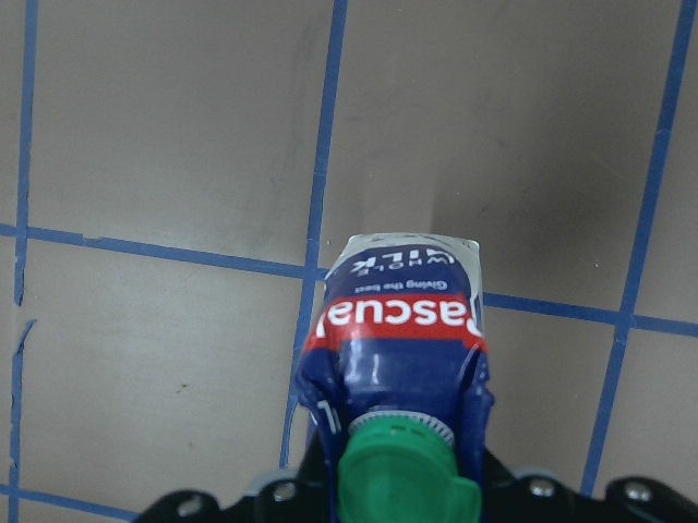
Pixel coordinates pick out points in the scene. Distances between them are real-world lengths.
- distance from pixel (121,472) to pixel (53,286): 17.1 cm.
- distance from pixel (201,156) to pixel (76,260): 13.9 cm.
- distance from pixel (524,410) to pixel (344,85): 28.2 cm.
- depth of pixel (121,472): 43.7 cm.
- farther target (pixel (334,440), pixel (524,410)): Pixel (524,410).
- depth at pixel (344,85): 37.1 cm.
